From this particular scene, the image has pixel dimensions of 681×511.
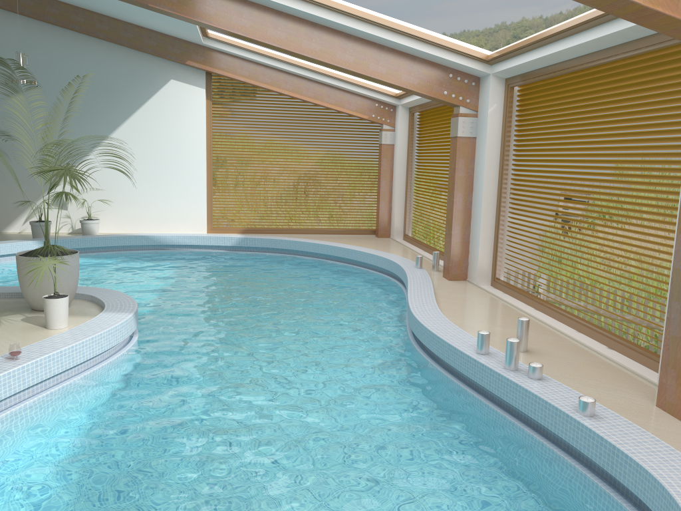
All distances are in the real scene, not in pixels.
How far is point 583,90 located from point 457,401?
13.5ft

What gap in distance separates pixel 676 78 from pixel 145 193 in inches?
428

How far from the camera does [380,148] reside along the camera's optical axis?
13761mm

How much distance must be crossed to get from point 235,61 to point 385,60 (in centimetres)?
548

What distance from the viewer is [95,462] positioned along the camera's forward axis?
3.97m

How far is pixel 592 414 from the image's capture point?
4.12m

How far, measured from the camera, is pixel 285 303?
850 cm

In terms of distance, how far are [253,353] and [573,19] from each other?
15.7 ft

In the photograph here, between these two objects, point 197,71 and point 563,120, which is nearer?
point 563,120

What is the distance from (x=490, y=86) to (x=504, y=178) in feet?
4.30

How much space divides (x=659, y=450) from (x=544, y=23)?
50.1ft

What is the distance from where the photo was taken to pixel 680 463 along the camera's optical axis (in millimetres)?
3502

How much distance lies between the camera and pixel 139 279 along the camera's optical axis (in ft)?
32.3

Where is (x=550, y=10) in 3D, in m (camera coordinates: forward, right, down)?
(16.13, 5.76, -6.70)

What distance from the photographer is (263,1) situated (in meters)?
7.89

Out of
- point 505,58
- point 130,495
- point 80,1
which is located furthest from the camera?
point 80,1

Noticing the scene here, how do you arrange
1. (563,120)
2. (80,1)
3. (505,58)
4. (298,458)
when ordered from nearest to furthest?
1. (298,458)
2. (563,120)
3. (505,58)
4. (80,1)

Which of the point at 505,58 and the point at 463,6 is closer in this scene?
the point at 505,58

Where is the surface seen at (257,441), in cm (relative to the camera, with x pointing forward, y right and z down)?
(433, -61, 136)

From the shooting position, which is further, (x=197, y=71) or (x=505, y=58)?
(x=197, y=71)

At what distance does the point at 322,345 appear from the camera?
6608 millimetres

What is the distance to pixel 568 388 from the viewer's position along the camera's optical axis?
462 cm

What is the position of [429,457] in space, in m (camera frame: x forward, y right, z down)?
(4.17, 0.63, 1.43)
